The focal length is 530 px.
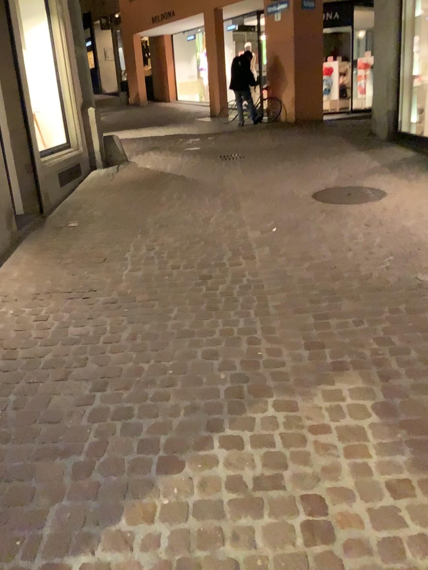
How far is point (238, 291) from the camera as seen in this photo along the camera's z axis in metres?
3.34

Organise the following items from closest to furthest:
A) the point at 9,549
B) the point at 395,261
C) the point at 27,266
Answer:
the point at 9,549 < the point at 395,261 < the point at 27,266

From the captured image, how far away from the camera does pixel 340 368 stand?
246 cm

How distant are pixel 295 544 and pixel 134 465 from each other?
2.14 feet

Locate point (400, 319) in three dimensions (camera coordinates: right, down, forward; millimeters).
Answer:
(997, 182, 2842)

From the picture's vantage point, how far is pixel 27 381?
2.51m

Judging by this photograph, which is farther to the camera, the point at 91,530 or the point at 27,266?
the point at 27,266

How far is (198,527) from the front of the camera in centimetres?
169

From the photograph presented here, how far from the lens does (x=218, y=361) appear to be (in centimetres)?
259

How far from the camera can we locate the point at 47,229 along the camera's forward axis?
4843mm

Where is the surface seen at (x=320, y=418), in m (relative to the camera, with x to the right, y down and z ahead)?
(0.43, 0.54, 2.14)

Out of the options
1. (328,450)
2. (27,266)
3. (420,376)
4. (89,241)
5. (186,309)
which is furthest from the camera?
(89,241)

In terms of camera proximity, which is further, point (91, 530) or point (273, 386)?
point (273, 386)

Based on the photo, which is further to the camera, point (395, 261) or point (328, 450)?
point (395, 261)

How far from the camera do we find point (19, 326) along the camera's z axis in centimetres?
305

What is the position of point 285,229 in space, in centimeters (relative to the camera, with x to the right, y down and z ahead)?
(60, -47, 442)

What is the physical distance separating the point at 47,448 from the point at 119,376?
0.53 m

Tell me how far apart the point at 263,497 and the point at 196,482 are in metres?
0.24

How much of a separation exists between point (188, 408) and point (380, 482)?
82cm

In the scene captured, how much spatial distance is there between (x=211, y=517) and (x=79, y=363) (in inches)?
46.6

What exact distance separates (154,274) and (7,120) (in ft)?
6.94

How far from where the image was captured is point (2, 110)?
14.4 ft

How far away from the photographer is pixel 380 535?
1619mm
